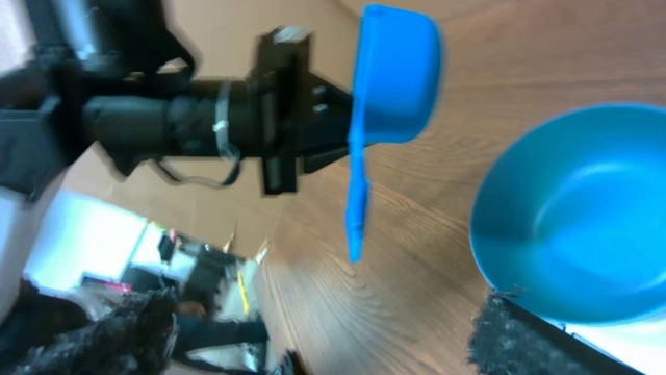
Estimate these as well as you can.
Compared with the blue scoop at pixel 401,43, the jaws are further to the left in the image.
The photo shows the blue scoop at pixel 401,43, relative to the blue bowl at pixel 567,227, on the left.
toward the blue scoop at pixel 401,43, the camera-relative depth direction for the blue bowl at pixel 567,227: closer
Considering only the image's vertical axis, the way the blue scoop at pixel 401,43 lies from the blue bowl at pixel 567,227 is up.
